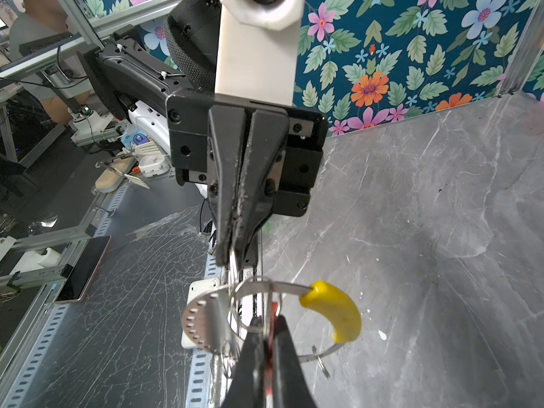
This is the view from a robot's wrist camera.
Say which is more distant from the camera: the spot at <312, 224> or the spot at <426, 386>.
a. the spot at <426, 386>
b. the spot at <312, 224>
Answer: b. the spot at <312, 224>
Compared with the spot at <242, 336>, is the spot at <44, 357> farther from the camera?
a. No
b. Yes
Answer: b. Yes
How far is the spot at <461, 160> from me, looking through this camera?
a. 0.52 m
b. 0.97 m
Answer: a. 0.52 m
Find the depth of the spot at <139, 194>.
a. 0.72 m
b. 0.48 m
Answer: a. 0.72 m
Would the spot at <340, 29> be more than 0.3 m from the camera in this shot?
a. No
b. Yes
Answer: b. Yes
